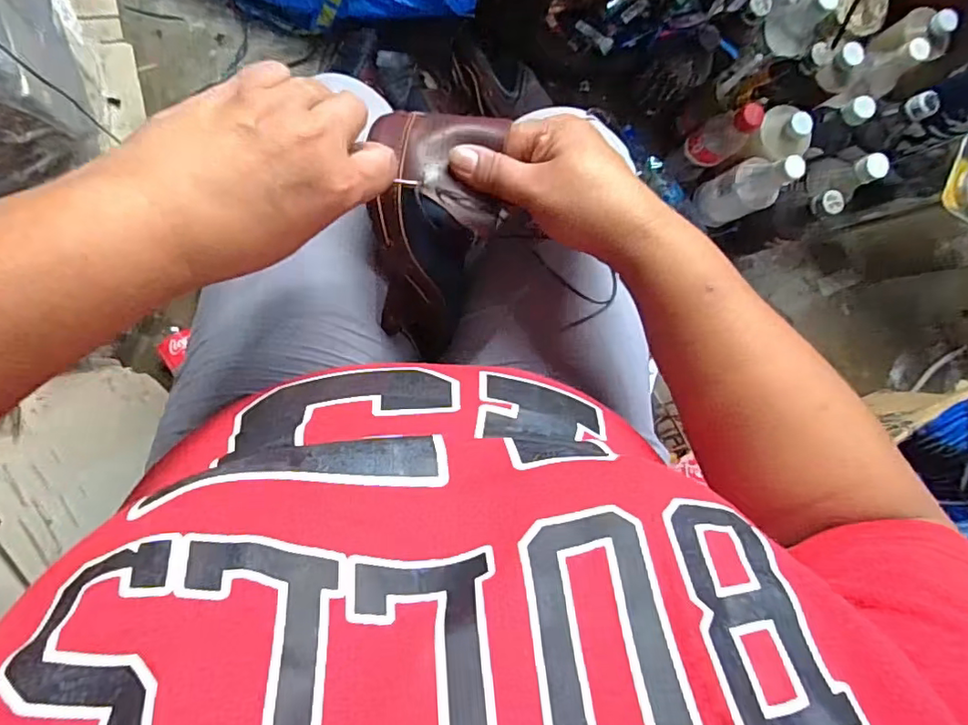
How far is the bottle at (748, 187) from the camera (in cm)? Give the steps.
Edges: (693, 209), (805, 164)
Real size ≈ 16.5 cm
Size in pixels = √((805 − 693)² + (209 − 164)²) = 121 px
Focal length ≈ 570 px
Depth = focal length × real size ÷ size in pixels = 570 × 16.5 ÷ 121 = 77.7 cm
